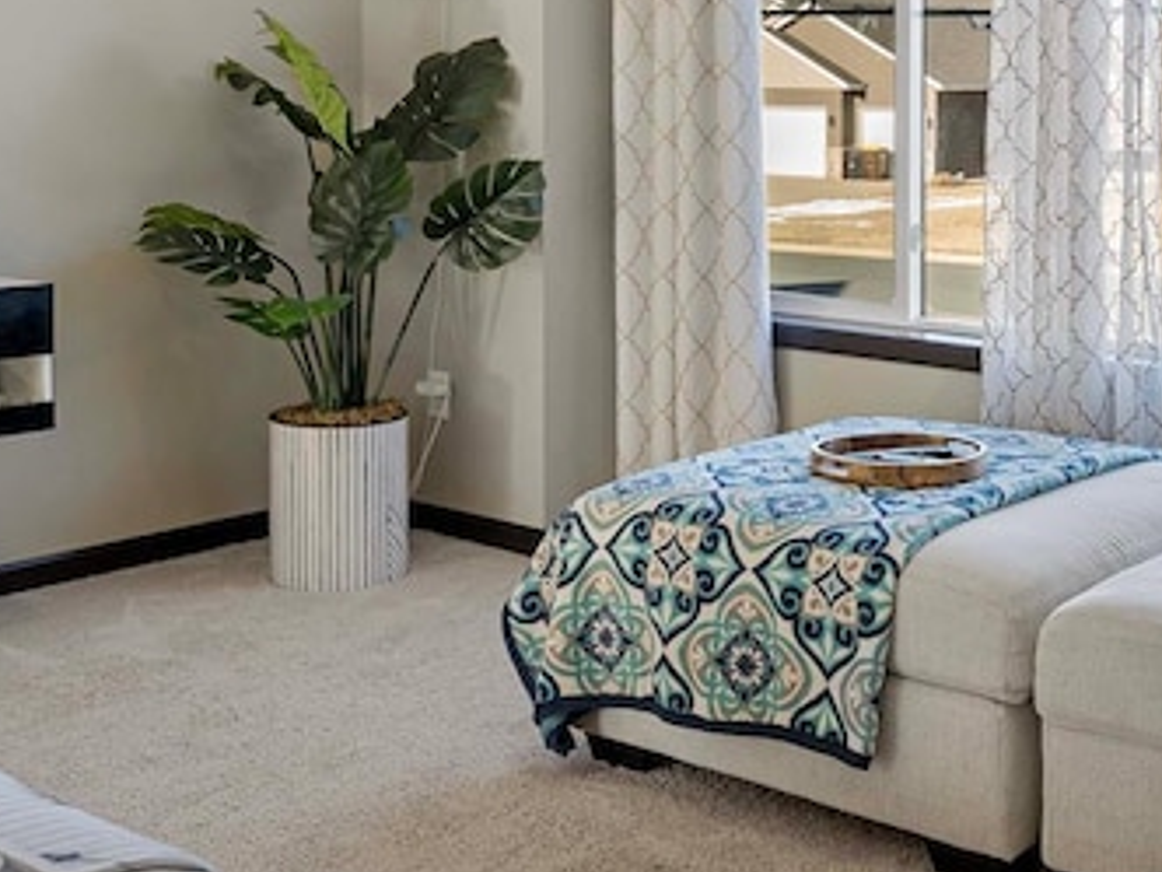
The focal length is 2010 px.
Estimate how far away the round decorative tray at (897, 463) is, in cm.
363.3
